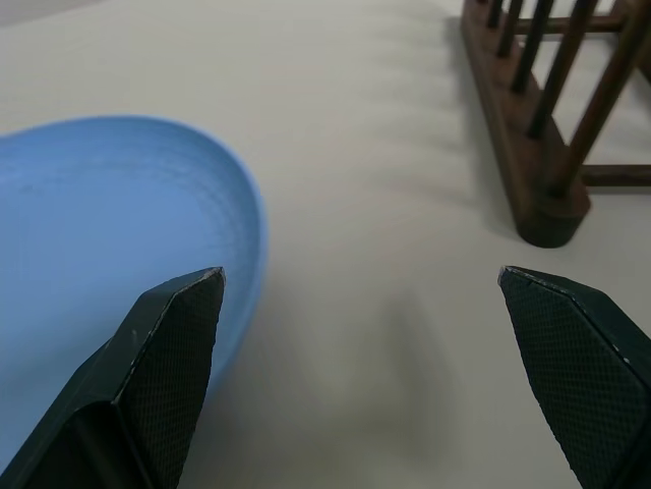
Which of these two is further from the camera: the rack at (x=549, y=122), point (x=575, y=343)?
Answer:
The rack at (x=549, y=122)
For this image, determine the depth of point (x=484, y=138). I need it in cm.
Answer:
About 20.1 centimetres
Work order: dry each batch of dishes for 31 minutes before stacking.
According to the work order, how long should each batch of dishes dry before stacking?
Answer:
Each batch should dry for 31 minutes.
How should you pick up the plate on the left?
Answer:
Grip it gently by its raised rim and keep it level as you lift.
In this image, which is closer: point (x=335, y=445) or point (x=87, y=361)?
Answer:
Point (x=87, y=361)
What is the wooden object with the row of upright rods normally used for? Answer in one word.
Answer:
Drying
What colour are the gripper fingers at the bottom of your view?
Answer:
Black
